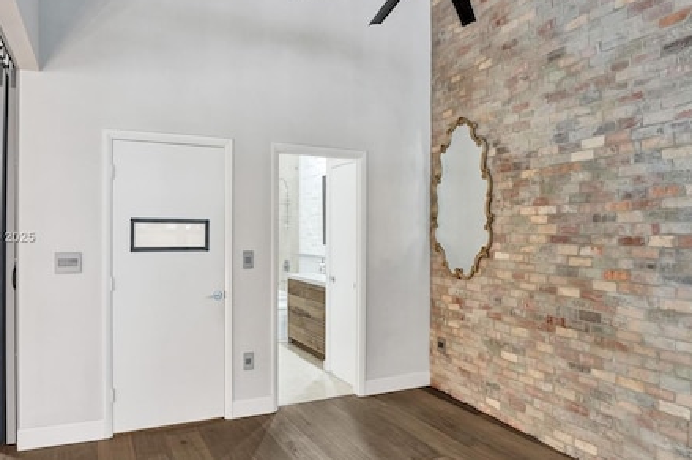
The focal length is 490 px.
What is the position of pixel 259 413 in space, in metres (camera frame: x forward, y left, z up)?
(3.92, 0.70, -1.48)

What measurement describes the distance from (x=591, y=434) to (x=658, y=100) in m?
2.06

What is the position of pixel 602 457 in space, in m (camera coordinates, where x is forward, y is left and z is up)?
(3.06, -1.60, -1.42)

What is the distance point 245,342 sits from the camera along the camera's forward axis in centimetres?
390

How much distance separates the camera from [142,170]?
142 inches

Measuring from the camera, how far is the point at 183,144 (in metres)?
3.71

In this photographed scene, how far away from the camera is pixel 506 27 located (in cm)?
382

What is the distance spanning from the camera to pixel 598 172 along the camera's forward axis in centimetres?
311

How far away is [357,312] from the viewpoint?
444 cm

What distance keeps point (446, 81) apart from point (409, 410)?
2.93 m

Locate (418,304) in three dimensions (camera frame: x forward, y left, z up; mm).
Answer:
(4701, -693, -720)

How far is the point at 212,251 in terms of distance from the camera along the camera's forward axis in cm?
381

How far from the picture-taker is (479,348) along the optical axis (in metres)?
4.09

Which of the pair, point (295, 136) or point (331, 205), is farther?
point (331, 205)

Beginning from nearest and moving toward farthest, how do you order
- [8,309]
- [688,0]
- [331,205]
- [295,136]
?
[688,0]
[8,309]
[295,136]
[331,205]

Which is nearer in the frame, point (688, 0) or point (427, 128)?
point (688, 0)

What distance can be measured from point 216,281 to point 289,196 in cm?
376

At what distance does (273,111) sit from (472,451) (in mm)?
2960

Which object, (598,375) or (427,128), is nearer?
(598,375)

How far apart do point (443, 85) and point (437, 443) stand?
3.06 metres

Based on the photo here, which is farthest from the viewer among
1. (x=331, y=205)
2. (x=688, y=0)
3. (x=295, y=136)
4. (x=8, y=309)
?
(x=331, y=205)

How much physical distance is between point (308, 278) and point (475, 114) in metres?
2.77

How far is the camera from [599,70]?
3128mm
